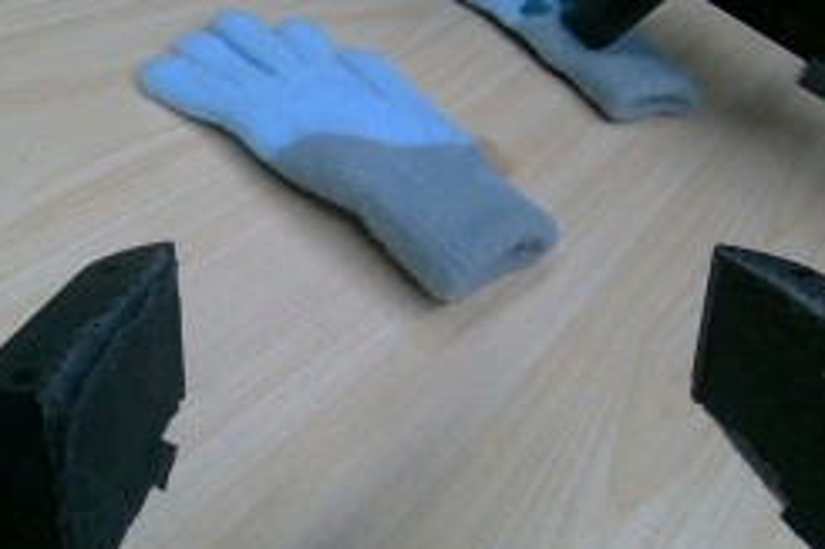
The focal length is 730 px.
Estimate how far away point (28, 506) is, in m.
0.066
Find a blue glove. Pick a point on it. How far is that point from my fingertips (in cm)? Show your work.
Where the fingertips would meet: pixel (439, 291), depth ≈ 11.4 cm
Blue glove: pixel (314, 99), depth ≈ 23.0 cm
Forward = object depth - fingertip depth = 23.0 - 11.4 = 11.6 cm
Right of the fingertips ≈ -2.9 cm
Down from the fingertips ≈ -5.3 cm
Straight-line distance = √(forward² + right² + down²) = √(11.6² + (-2.9)² + (-5.3)²) = 13.1 cm
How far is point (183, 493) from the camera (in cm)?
14.8
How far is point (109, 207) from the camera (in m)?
0.192
